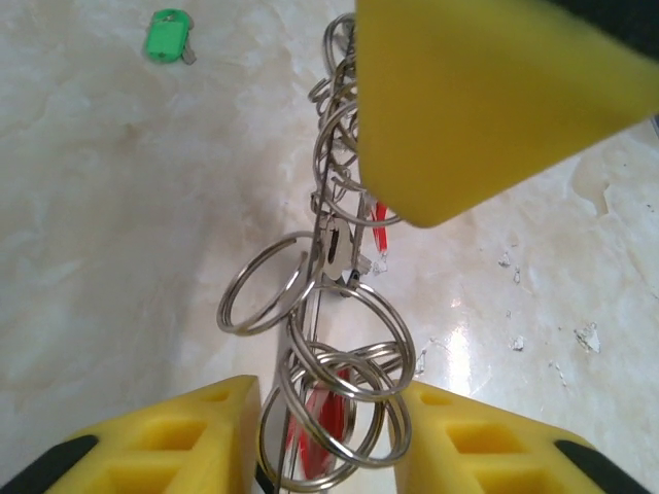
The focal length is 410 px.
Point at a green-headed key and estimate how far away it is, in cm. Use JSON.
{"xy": [168, 40], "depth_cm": 25.3}
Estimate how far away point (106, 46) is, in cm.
24.9
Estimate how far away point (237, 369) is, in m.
0.171
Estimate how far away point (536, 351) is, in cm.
20.0
